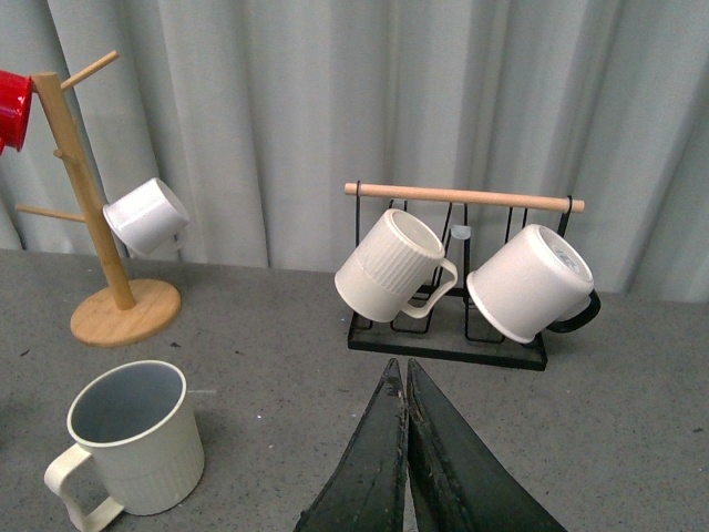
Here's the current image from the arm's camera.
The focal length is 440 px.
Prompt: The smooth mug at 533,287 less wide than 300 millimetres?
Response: yep

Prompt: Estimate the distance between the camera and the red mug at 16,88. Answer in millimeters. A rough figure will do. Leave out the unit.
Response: 396

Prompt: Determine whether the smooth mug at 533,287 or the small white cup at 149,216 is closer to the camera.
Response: smooth mug

